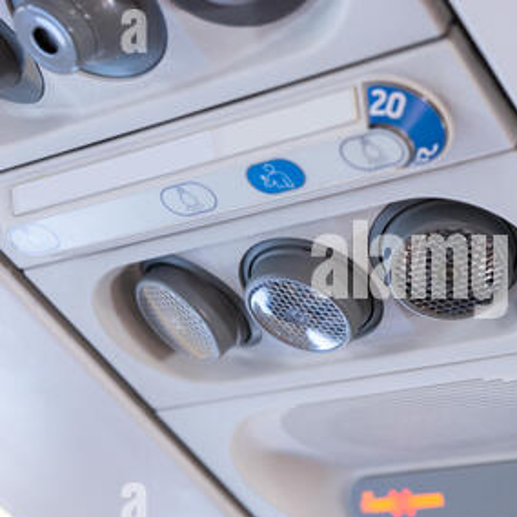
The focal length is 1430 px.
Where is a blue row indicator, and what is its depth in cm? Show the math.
Position in the image: (408, 119)
Edge pixels: (368, 86), (443, 150)
Size in the image = sqrt((443 - 368)^2 + (150 - 86)^2) = 99 px
True size: about 3.5 cm
Depth = focal length * true size / size in the image = 1430 * 3.5 / 99 = 50.6 cm
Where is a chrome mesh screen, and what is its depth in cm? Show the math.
Position in the image: (448, 273)
Edge pixels: (390, 281), (506, 264)
Size in the image = sqrt((506 - 390)^2 + (281 - 264)^2) = 117 px
True size: about 4.7 cm
Depth = focal length * true size / size in the image = 1430 * 4.7 / 117 = 57.4 cm
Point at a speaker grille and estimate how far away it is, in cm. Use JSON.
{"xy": [439, 421], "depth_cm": 64.9}
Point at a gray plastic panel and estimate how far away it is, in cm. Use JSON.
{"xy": [496, 492], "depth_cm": 66.1}
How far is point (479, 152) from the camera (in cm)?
52.1
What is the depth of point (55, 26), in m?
0.498
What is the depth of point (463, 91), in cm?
50.5
